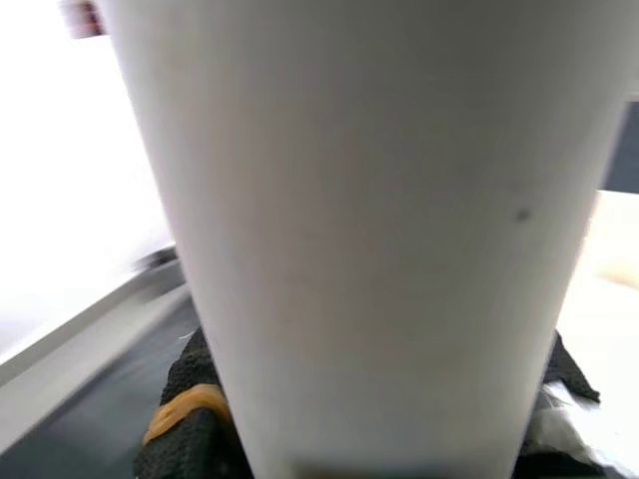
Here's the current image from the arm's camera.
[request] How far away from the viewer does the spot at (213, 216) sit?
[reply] around 4.5 cm
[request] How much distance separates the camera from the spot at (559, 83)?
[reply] around 3.5 cm
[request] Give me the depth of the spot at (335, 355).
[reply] around 5.1 cm
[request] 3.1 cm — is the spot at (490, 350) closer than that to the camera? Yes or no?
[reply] no
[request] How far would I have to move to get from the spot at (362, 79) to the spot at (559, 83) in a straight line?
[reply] around 1.7 cm
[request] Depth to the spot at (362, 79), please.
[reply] around 3.5 cm
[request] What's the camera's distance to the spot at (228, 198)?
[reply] around 4.5 cm
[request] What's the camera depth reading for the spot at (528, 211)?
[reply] around 4.0 cm
